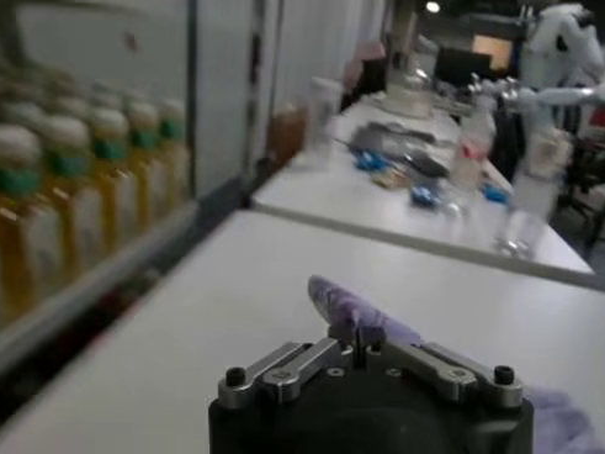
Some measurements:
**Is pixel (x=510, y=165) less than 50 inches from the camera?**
No

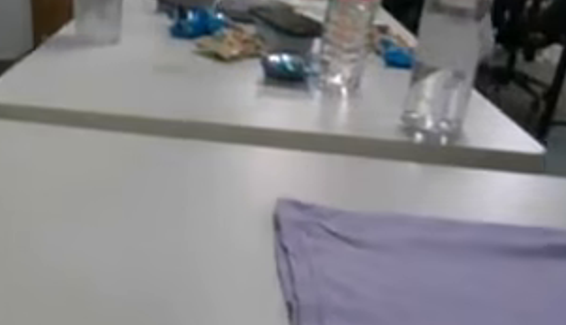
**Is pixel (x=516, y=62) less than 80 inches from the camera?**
No

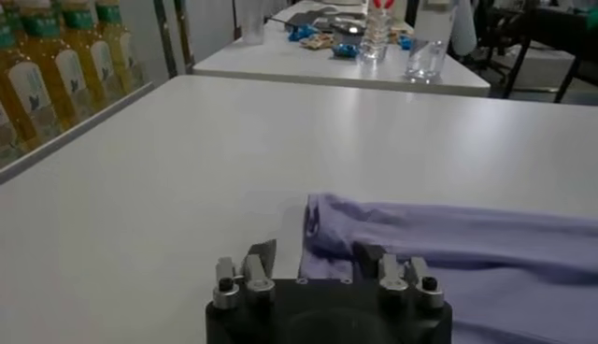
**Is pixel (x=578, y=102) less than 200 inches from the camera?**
Yes

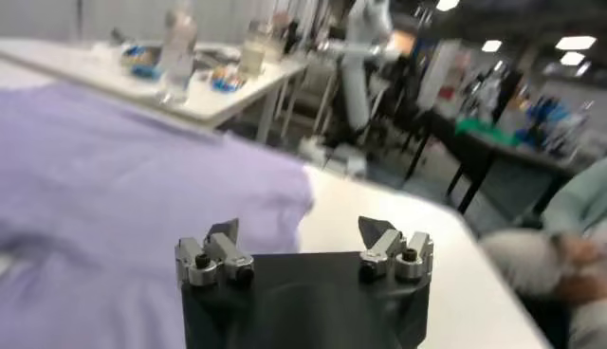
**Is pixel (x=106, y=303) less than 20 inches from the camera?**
Yes

